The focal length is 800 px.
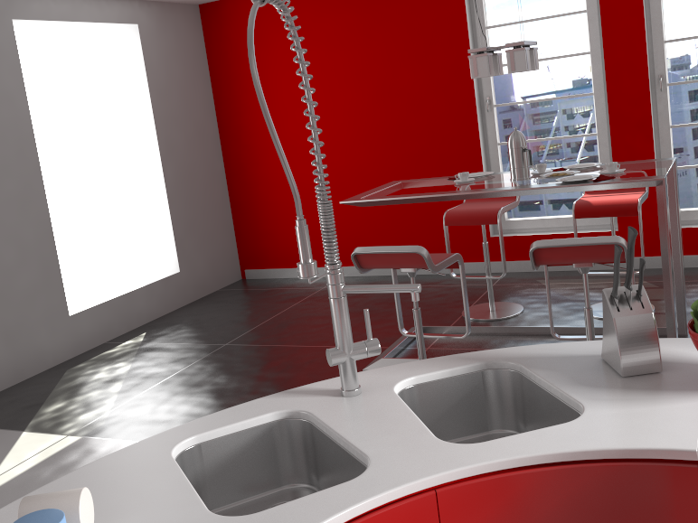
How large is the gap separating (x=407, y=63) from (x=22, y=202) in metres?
3.17

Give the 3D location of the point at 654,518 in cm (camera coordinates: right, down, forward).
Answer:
(54, 46, 145)

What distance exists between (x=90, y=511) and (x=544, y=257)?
251cm

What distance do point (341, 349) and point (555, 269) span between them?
15.9 feet

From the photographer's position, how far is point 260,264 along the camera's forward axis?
7626mm

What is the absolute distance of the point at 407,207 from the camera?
6.84 meters

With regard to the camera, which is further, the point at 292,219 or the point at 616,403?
the point at 292,219

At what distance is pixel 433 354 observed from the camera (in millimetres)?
4809

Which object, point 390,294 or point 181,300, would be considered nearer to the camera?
point 390,294

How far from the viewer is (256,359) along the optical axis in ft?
16.9

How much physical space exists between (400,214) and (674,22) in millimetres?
2585

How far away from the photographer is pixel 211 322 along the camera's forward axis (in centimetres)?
625

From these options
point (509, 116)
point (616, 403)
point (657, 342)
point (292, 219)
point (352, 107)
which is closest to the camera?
point (616, 403)

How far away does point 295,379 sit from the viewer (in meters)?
4.69

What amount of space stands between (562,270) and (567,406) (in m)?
4.84

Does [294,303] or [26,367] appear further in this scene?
[294,303]

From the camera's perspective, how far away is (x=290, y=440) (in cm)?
184

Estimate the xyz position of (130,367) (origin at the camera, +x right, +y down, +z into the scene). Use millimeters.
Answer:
(-1460, 706, 5378)

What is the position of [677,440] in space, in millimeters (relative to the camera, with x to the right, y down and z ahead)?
(582, 316, 1441)

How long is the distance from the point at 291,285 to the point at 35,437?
3150mm

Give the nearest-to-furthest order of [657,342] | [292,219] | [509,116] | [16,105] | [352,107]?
[657,342] < [16,105] < [509,116] < [352,107] < [292,219]

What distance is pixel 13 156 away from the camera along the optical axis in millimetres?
5353

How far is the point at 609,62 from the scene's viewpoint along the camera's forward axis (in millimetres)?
5877
